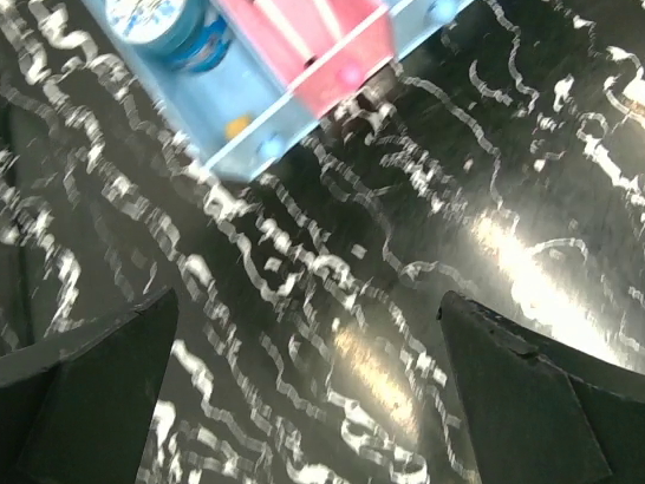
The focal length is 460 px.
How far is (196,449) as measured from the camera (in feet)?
1.26

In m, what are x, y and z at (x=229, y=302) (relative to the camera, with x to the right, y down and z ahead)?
(-0.076, 0.050, 0.375)

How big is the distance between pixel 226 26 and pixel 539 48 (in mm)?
230

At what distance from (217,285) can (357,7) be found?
0.776ft

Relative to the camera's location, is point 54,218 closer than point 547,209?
No

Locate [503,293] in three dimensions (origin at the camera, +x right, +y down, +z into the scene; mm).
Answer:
(131, 37, 334)

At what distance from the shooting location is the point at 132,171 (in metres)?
0.39

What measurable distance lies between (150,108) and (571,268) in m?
0.35

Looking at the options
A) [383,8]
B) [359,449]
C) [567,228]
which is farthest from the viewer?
[359,449]

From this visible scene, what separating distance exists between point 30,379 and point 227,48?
340 millimetres

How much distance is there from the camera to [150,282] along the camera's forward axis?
15.33 inches

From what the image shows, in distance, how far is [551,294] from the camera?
0.33m

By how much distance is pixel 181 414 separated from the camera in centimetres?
38.5

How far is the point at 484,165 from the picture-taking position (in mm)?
336

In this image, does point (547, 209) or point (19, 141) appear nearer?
point (547, 209)

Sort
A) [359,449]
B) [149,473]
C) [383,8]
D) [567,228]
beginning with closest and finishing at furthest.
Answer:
1. [383,8]
2. [567,228]
3. [359,449]
4. [149,473]

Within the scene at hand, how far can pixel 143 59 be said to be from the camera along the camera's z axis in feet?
1.03

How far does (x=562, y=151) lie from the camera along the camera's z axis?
0.33 meters

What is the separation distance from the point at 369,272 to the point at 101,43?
306 mm

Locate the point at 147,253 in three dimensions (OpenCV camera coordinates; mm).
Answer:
(-150, 10, 389)

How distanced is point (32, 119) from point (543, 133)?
432 millimetres

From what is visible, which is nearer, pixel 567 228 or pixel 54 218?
pixel 567 228

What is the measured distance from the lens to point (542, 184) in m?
0.33
